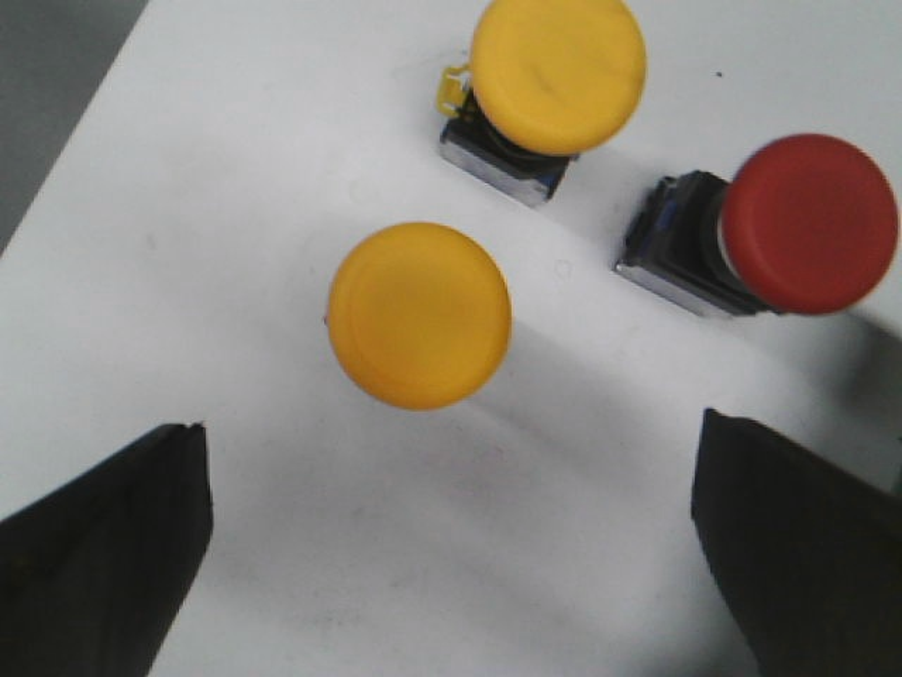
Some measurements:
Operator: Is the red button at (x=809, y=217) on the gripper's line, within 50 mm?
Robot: No
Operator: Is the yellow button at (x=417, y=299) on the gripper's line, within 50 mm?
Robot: Yes
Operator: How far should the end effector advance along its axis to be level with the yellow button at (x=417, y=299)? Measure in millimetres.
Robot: 36 mm
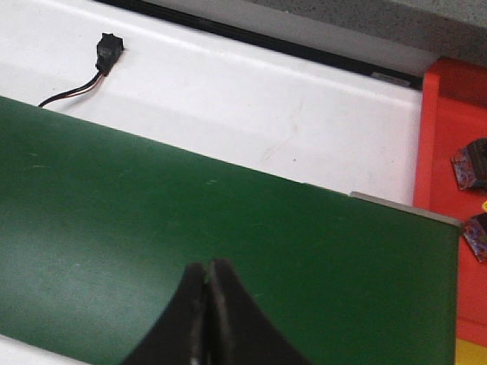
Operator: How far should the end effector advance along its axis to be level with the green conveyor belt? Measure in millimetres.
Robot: 151 mm
